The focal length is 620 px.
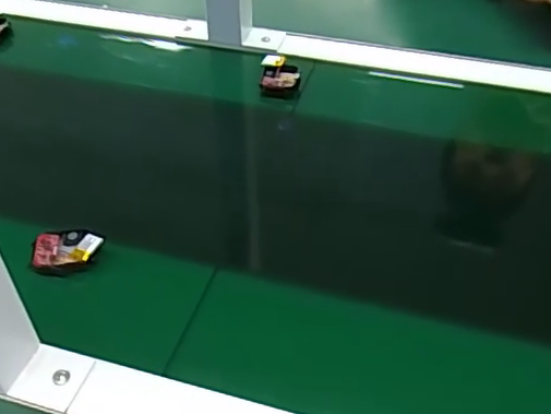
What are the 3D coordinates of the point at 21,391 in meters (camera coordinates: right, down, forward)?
(-0.154, 0.112, 0.371)

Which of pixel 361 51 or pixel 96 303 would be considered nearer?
pixel 96 303

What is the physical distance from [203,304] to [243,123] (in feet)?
1.195

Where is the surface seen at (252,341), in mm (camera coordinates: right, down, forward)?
(-16, 91, 418)

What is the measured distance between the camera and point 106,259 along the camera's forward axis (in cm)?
45.9

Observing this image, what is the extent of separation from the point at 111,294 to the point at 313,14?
0.527 m

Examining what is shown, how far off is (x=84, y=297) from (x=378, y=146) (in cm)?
60.1

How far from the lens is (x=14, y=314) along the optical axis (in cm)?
35.8

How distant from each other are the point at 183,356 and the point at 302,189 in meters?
0.583

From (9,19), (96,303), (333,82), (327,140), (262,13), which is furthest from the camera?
(327,140)

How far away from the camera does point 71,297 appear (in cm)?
44.0

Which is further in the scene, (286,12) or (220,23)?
(286,12)

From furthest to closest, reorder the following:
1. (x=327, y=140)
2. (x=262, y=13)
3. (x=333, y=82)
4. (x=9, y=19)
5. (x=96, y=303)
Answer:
1. (x=327, y=140)
2. (x=262, y=13)
3. (x=9, y=19)
4. (x=333, y=82)
5. (x=96, y=303)

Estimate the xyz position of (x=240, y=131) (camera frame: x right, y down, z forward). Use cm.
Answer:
(-4.2, -9.1, 75.3)

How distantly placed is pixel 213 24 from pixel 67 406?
17.12 inches

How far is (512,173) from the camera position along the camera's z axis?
109.0 cm

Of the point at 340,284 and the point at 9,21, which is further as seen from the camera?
the point at 340,284

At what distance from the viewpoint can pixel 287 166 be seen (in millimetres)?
952

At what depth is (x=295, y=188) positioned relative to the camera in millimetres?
961

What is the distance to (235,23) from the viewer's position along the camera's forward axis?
0.661m

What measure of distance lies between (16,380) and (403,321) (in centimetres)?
25.0

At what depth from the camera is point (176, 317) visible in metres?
0.427

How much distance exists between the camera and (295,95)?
62.2 cm
